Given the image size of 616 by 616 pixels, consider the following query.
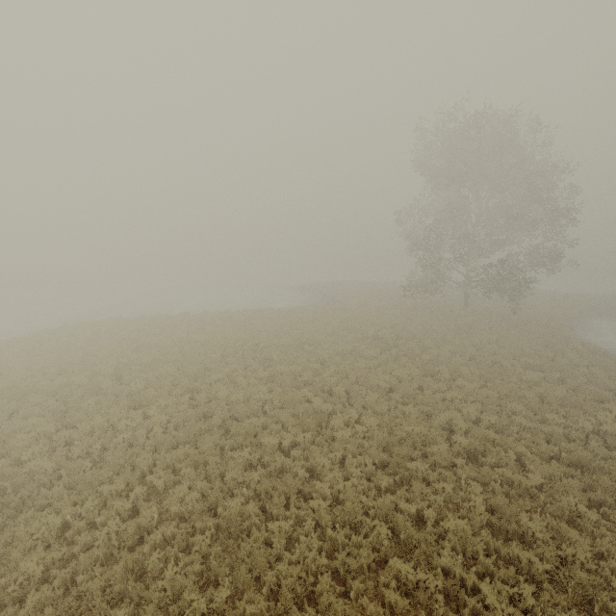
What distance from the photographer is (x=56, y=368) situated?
15.8 m

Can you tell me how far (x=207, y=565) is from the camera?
22.2ft

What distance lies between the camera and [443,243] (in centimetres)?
2873

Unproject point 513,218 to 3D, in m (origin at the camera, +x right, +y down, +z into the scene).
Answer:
(16.30, -7.14, 24.44)

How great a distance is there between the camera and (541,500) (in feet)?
27.5

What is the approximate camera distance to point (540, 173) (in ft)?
79.6

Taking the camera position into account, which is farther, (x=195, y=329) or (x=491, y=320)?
(x=491, y=320)

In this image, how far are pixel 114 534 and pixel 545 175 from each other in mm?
31755

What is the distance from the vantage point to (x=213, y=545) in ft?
23.4

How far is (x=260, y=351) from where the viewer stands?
1791cm

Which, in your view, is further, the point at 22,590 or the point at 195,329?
the point at 195,329

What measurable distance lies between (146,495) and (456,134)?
31.8m

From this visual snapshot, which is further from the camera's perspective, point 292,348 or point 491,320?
point 491,320

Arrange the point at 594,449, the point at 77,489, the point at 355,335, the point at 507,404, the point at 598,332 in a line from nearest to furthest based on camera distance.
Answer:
the point at 77,489 → the point at 594,449 → the point at 507,404 → the point at 355,335 → the point at 598,332

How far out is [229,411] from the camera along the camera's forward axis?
501 inches

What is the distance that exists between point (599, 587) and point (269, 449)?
8.02 metres

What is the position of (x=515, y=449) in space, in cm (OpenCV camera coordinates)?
(692, 474, 1027)

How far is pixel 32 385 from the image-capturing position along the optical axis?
541 inches

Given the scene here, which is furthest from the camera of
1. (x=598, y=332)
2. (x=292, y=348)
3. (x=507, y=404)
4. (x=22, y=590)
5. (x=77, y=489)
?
(x=598, y=332)

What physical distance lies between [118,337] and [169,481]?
599 inches

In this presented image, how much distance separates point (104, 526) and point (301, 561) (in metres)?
5.15

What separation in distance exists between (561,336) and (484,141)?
600 inches
